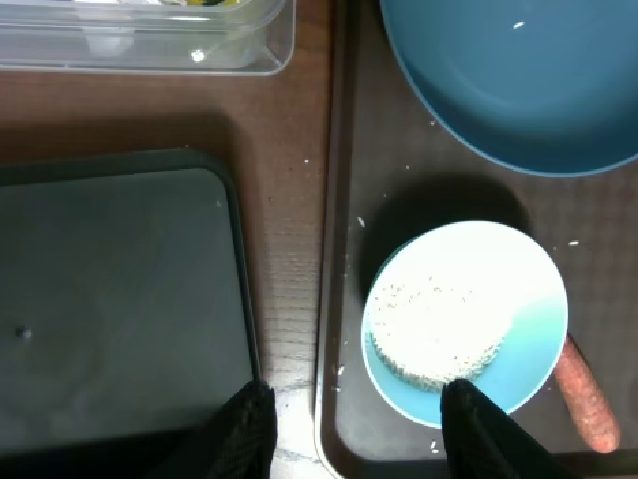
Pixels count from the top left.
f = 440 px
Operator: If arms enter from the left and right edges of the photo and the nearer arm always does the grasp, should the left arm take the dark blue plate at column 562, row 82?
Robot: no
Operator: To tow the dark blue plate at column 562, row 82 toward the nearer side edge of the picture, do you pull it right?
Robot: yes
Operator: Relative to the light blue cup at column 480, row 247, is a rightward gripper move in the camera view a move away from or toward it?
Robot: toward
